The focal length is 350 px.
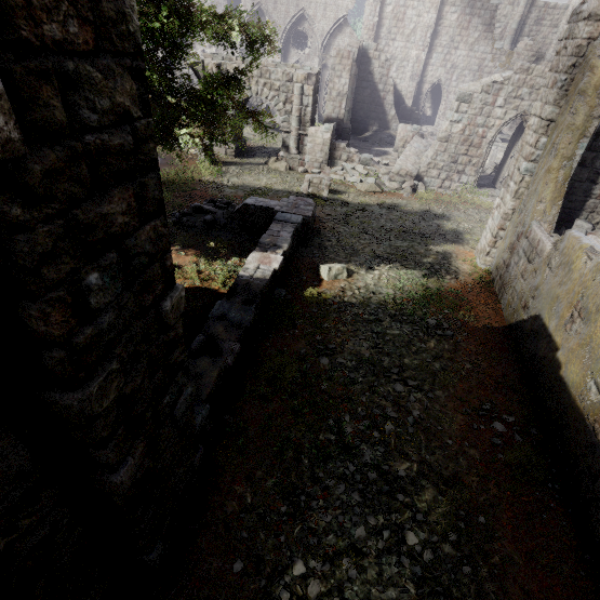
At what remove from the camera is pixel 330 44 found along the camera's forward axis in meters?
33.9

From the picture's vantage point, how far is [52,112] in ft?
5.49

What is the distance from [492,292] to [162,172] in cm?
1595

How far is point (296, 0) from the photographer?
3225 centimetres

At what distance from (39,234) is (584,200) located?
1366 centimetres

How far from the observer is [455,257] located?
12743mm

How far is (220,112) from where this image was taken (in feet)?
26.0

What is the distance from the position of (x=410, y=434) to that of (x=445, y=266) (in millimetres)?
7556

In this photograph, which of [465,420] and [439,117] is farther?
[439,117]

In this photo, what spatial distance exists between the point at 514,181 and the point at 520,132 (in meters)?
10.3

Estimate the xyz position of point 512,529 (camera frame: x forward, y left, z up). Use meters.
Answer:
(5.00, -3.20, -3.45)

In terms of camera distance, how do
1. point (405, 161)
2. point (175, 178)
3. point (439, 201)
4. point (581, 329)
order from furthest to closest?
point (405, 161), point (439, 201), point (175, 178), point (581, 329)

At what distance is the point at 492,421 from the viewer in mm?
6642

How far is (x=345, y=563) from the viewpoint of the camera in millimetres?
4479

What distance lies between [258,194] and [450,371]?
12.4 meters

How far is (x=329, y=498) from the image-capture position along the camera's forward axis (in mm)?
5173

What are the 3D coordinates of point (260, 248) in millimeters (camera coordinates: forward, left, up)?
(9813, 1116, 1452)

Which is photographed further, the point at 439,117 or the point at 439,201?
the point at 439,117

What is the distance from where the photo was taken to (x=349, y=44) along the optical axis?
24.8 metres

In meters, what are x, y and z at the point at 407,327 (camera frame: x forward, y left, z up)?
(8.97, -2.81, -0.71)

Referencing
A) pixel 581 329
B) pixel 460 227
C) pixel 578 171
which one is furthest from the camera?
pixel 460 227

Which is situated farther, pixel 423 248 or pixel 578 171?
pixel 423 248

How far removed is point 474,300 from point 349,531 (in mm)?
7870
